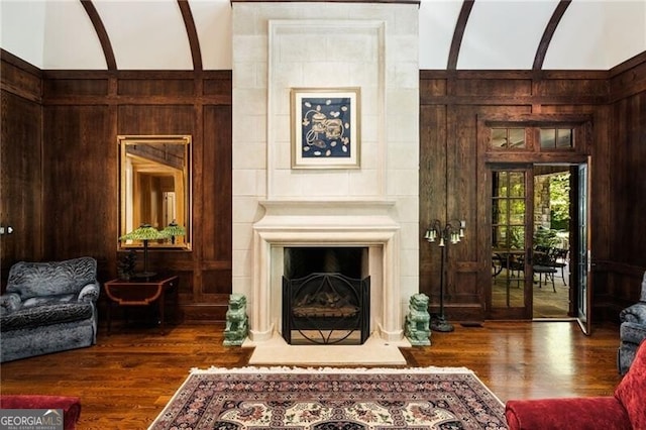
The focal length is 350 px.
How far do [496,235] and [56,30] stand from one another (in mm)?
6233

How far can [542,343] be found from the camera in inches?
152

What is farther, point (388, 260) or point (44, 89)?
point (44, 89)

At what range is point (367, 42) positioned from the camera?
397 cm

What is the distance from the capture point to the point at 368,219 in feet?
12.6

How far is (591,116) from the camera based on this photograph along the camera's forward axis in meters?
4.60

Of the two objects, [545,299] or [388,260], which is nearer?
[388,260]

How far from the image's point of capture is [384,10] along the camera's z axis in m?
3.98

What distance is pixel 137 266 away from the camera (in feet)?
15.0

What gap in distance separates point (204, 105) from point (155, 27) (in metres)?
1.05

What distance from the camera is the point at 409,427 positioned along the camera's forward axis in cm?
234

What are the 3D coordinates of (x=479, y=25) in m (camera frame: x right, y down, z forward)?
(1.95, -2.36, 4.33)

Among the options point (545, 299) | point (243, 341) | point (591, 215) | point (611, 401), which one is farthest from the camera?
point (545, 299)

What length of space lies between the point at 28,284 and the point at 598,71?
7437 millimetres

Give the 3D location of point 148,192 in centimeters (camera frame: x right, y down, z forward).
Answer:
(-227, -30, 454)

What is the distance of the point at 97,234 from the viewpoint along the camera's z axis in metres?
4.55

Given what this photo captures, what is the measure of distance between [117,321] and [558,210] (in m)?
9.96

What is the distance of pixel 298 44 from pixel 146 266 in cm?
323

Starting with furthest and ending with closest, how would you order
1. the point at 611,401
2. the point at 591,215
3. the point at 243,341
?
the point at 591,215, the point at 243,341, the point at 611,401

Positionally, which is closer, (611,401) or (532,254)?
(611,401)

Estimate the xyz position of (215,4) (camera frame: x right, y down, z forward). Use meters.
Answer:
(-1.26, -2.47, 4.08)

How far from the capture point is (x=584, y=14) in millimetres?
4273

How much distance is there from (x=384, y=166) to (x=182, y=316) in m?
3.19
